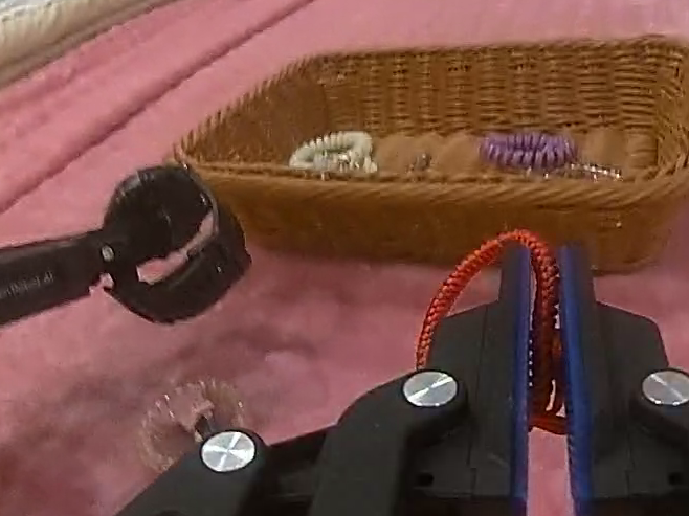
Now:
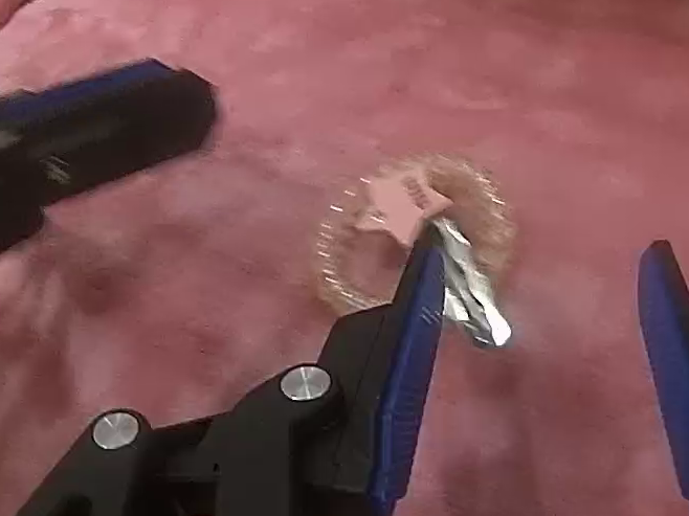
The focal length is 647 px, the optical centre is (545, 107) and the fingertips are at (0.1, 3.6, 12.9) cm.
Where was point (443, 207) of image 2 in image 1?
[207, 407]
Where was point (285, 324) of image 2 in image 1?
[124, 479]
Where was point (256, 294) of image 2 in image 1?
[107, 465]
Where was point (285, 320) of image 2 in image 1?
[124, 477]
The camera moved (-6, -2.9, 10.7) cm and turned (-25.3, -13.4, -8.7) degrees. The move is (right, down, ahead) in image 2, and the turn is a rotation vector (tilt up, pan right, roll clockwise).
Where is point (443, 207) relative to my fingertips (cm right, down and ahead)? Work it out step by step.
Match in image 1: (207, 407)
Lens distortion: too large to triangulate
Depth ≈ 15.4 cm
Right of the camera = (x - centre x) · depth / focal length = (443 - 545) · 15.4 / 647 = -2.4 cm
Down from the camera = (y - centre y) · depth / focal length = (207 - 107) · 15.4 / 647 = 2.4 cm
From the fingertips = (right, down, depth) - fingertips = (-2.4, 2.4, 15.4) - (0.1, 3.6, 12.9) = (-2.5, -1.2, 2.5) cm
Between the fingers? no
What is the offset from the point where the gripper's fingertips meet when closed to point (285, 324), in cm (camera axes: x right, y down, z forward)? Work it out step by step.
Match in image 1: (124, 479)
Lens distortion: too large to triangulate
Depth ≈ 14.6 cm
Right of the camera ≈ -6.5 cm
Down from the camera ≈ 5.4 cm
From the fingertips = (right, down, depth) - fingertips = (-6.5, 5.4, 14.6) - (0.1, 3.6, 12.9) = (-6.6, 1.8, 1.7) cm
Between the fingers? no
